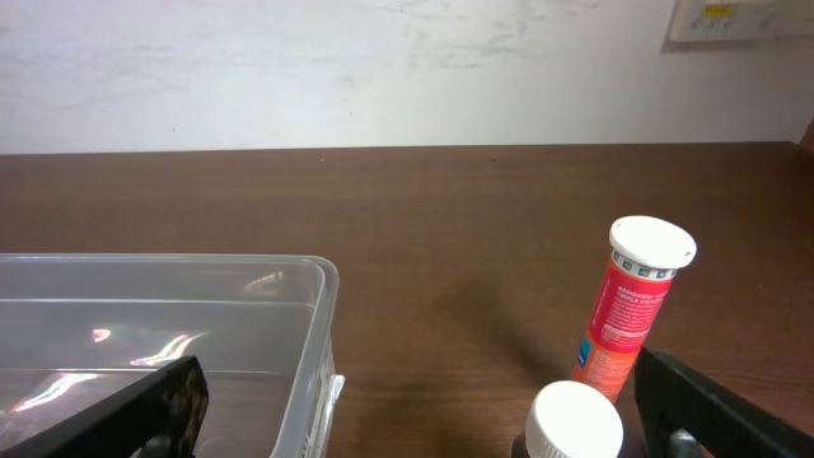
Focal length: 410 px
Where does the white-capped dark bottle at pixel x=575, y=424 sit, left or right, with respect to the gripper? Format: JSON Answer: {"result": "right"}
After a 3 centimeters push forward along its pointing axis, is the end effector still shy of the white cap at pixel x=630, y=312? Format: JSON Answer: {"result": true}
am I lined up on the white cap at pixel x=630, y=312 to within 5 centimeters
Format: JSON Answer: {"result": false}
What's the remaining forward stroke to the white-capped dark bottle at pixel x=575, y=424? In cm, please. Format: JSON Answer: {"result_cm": 2.5}
